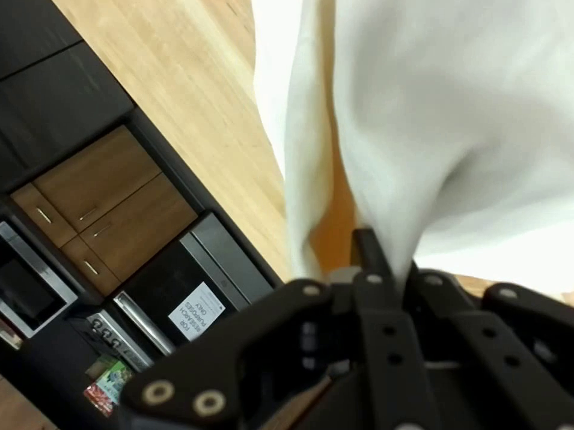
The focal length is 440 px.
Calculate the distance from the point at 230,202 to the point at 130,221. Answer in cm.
approx. 180 cm

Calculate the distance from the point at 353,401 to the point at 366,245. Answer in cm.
approx. 7 cm

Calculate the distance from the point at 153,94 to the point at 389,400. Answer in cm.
approx. 46 cm

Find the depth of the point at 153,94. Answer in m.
approx. 0.48 m

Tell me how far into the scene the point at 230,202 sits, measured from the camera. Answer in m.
approx. 0.52 m

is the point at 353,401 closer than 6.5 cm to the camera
no

